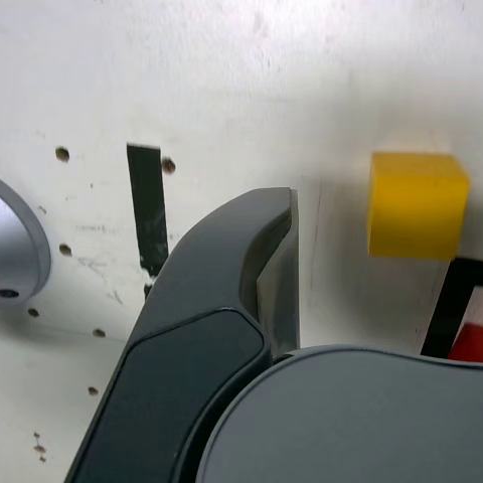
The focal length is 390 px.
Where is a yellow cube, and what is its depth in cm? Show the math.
Pixel: (420, 190)
Edges: (369, 202), (464, 208)
Span in the image = √((464 - 369)² + (208 - 202)²) = 95 px
Physical span ≈ 4.1 cm
Depth = focal length · physical span / span in the image = 390 · 4.1 / 95 = 16.8 cm
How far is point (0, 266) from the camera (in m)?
0.256
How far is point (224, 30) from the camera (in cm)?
18.9
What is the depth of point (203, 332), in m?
0.072
